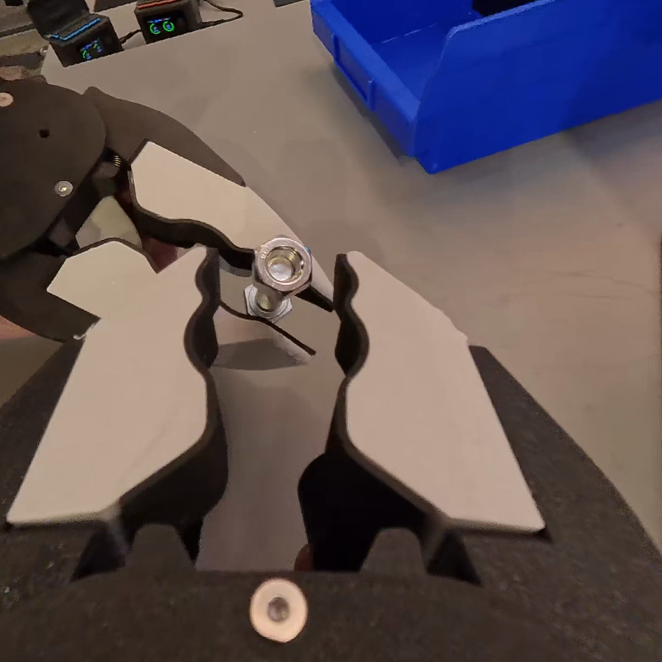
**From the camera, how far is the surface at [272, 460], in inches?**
8.8

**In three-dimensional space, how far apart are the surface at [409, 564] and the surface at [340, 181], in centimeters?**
29.6

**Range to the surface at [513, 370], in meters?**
0.240

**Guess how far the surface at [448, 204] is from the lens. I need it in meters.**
0.302

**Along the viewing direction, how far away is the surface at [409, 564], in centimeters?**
6.1

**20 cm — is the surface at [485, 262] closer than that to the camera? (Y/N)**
N

